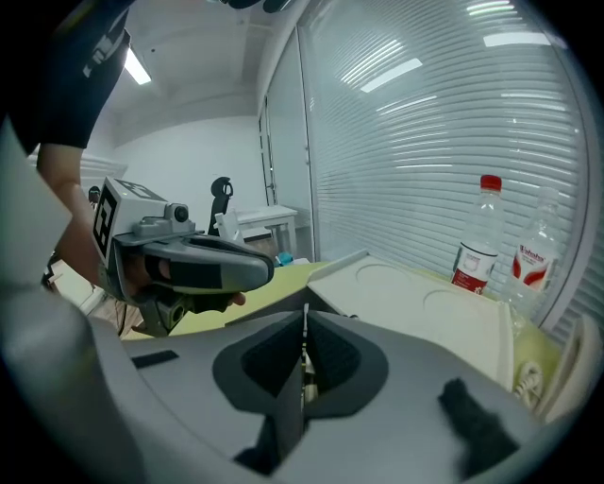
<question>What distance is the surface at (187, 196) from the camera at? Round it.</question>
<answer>About 223 centimeters.</answer>
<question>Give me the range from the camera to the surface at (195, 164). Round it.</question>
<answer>About 214 centimeters.</answer>
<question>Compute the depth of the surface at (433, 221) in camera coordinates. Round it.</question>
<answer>About 31 centimeters.</answer>
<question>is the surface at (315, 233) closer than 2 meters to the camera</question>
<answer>Yes.</answer>
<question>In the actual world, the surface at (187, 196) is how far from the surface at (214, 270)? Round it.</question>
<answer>About 318 centimeters.</answer>
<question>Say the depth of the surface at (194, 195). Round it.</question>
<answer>About 228 centimeters.</answer>
